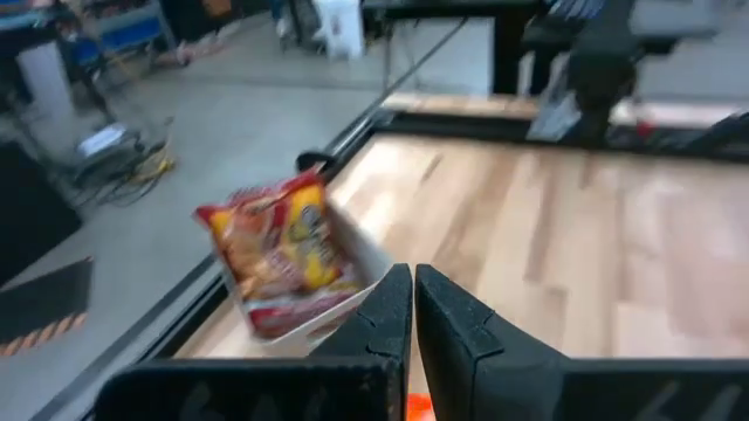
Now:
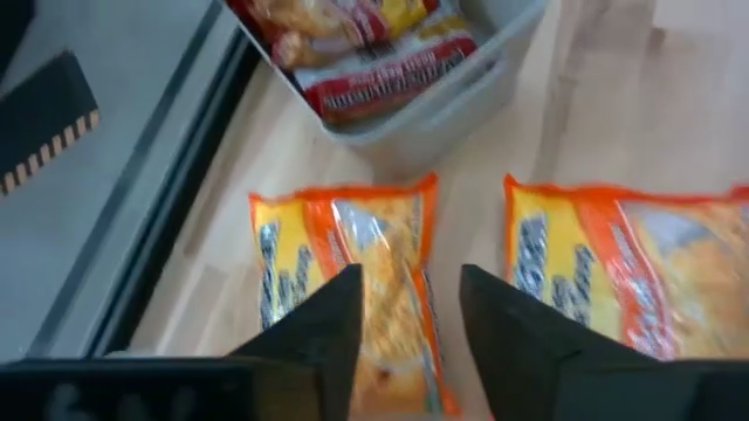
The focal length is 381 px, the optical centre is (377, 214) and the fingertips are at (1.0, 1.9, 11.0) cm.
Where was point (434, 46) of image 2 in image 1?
[333, 296]
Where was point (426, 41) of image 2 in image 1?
[332, 292]
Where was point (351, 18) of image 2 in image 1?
[287, 275]
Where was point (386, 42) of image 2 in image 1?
[309, 290]
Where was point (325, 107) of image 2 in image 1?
[259, 322]
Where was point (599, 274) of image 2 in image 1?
out of view
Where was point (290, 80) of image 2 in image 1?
[243, 304]
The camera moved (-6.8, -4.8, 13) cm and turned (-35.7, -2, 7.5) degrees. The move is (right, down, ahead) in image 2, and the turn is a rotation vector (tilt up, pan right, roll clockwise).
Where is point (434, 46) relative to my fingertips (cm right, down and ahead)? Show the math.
In image 1: (333, 296)
Lens distortion: small
Corrected for the turn = (333, 296) rotated by (35.7, 2, -7.5) degrees = (340, 54)
Shift in x = 340 - 434 = -94 px
Pixels from centre = 340 - 377 = -37 px
Depth = (focal length * move right - pixels from centre * move ahead) / shift = (381 * (-6.8) - (-37) * 13) / (-94) = (-2590.8 - (-481)) / (-94) = -2109.8 / (-94) = 22.4 cm
Right of the camera = (x - centre x) * depth / focal length = (434 - 377) * 22.4 / 381 = 3.4 cm
Down from the camera = (y - centre y) * depth / focal length = (46 - 214) * 22.4 / 381 = -9.9 cm
From the fingertips = (right, down, depth) - fingertips = (3.4, -9.9, 22.4) - (1.0, 1.9, 11.0) = (2.4, -11.8, 11.4) cm
Is that point where the fingertips would close? no
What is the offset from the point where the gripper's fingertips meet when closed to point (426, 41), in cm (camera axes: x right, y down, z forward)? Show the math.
In image 1: (332, 292)
Lens distortion: small
Corrected for the turn = (332, 292) rotated by (35.7, 2, -7.5) degrees = (338, 49)
Shift in x = 338 - 426 = -88 px
Pixels from centre = 338 - 377 = -39 px
Depth = (focal length * move right - pixels from centre * move ahead) / shift = (381 * (-6.8) - (-39) * 13) / (-88) = (-2590.8 - (-507)) / (-88) = -2083.8 / (-88) = 23.7 cm
Right of the camera = (x - centre x) * depth / focal length = (426 - 377) * 23.7 / 381 = 3.0 cm
Down from the camera = (y - centre y) * depth / focal length = (41 - 214) * 23.7 / 381 = -10.8 cm
From the fingertips = (right, down, depth) - fingertips = (3.0, -10.8, 23.7) - (1.0, 1.9, 11.0) = (2.0, -12.7, 12.7) cm
Is that point where the fingertips would close? no
